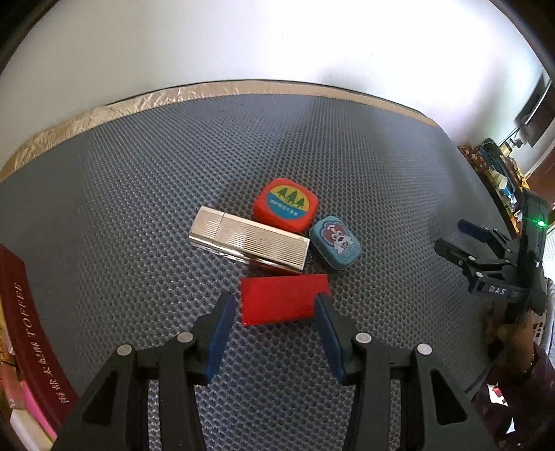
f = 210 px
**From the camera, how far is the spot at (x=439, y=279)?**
approx. 7.0 inches

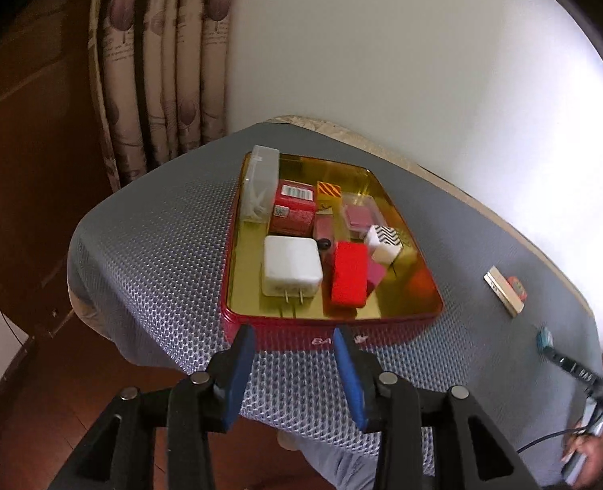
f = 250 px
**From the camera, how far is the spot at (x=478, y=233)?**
approx. 14.8 inches

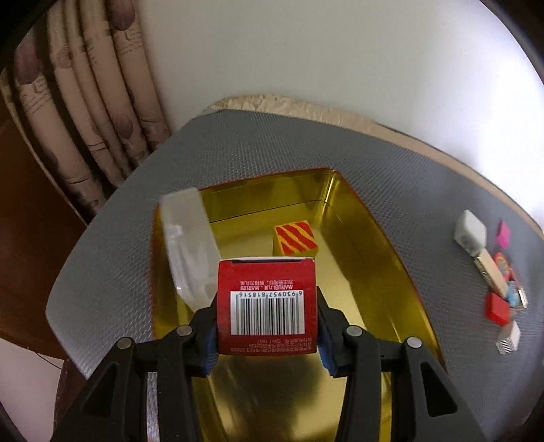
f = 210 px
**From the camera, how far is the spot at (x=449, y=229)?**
approx. 8.1 inches

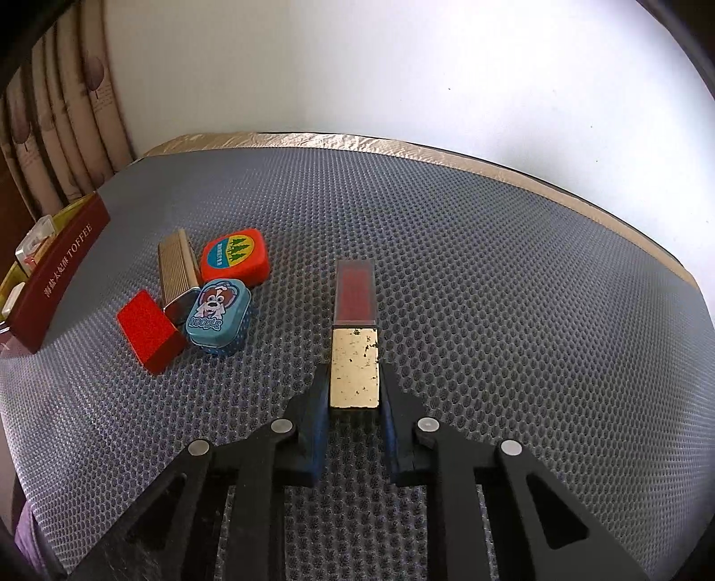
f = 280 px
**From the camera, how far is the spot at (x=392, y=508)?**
approx. 3.4 inches

